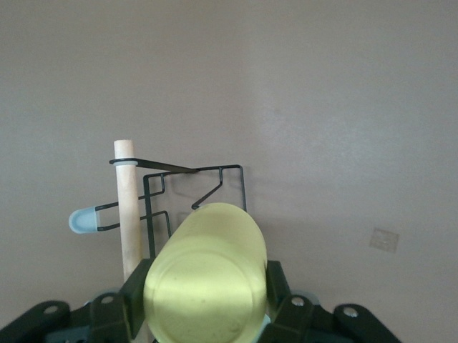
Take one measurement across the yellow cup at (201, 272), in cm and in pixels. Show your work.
Actual span ≈ 5.4 cm
Edge pixels: (147, 272), (265, 272)
Apparent span = 265 - 147 = 118 px
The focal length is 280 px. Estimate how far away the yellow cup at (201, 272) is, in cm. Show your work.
Depth = focal length · actual span / apparent span = 280 · 5.4 / 118 = 12.8 cm
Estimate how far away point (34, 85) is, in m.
0.403
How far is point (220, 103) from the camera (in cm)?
35.9
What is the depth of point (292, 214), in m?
0.342
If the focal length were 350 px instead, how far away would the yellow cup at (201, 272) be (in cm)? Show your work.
Depth = focal length · actual span / apparent span = 350 · 5.4 / 118 = 16.0 cm
